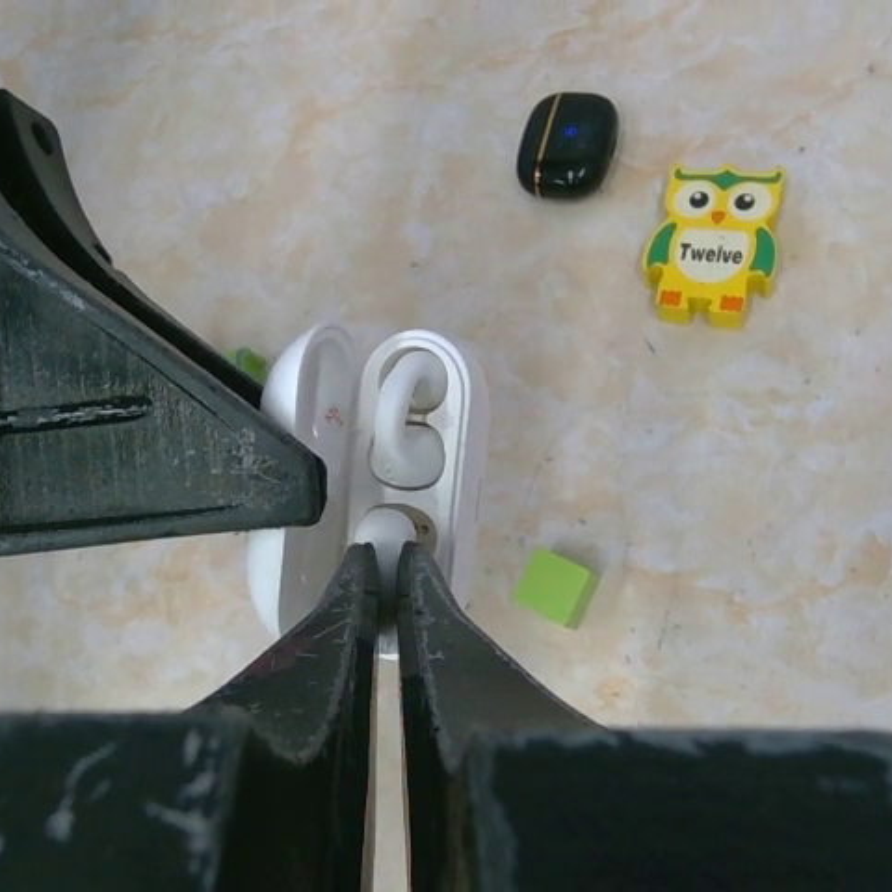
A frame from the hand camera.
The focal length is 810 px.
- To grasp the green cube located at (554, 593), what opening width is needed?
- around 0.027 metres
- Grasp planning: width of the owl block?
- around 0.051 metres
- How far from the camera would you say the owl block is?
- around 0.344 metres
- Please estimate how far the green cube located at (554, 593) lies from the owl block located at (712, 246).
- around 0.163 metres
